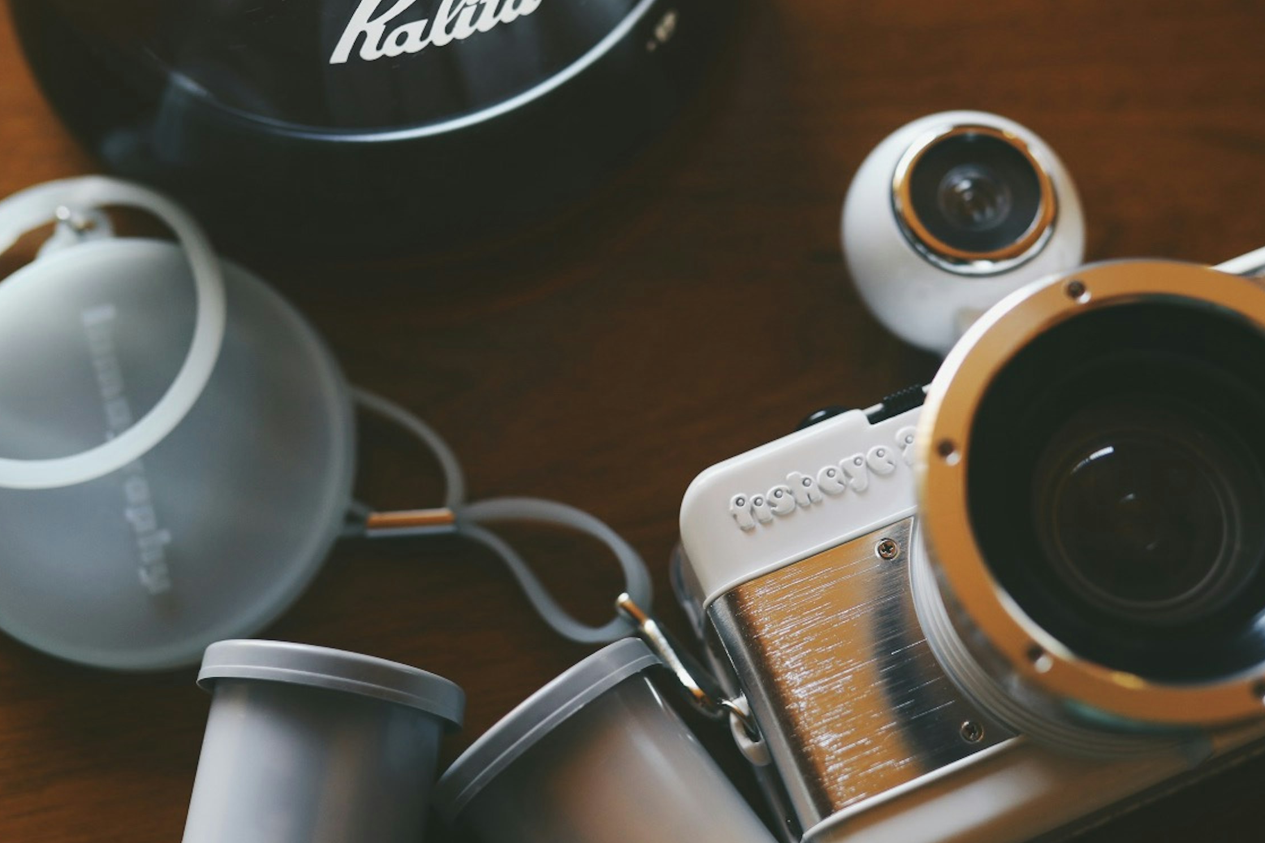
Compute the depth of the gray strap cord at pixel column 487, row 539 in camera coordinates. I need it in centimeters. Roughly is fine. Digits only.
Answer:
28
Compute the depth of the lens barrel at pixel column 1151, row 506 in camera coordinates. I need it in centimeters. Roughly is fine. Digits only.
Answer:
23
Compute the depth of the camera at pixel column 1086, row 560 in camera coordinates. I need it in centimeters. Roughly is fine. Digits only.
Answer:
23
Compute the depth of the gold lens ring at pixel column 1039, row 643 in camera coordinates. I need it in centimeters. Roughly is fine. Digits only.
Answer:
21
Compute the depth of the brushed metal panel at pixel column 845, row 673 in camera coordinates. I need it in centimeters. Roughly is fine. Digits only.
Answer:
24
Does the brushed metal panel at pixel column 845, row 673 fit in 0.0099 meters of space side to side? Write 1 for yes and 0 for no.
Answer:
0
